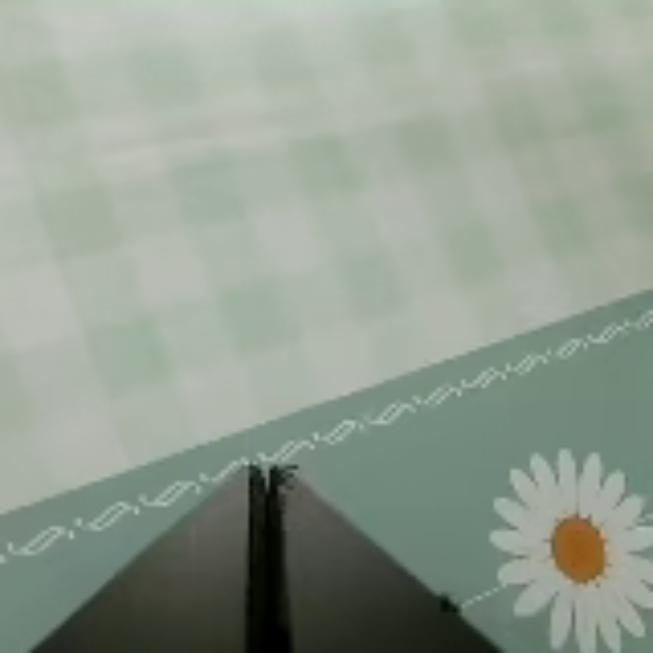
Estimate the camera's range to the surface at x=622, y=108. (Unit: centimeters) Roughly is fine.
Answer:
70 cm
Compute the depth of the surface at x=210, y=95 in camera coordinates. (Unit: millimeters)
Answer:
569 mm
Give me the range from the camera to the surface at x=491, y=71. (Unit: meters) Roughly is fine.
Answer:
0.66 m
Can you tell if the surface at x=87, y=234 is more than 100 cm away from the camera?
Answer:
nope
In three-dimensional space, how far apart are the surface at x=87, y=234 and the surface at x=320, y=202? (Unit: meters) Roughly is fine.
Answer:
0.14 m
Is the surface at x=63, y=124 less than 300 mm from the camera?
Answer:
nope
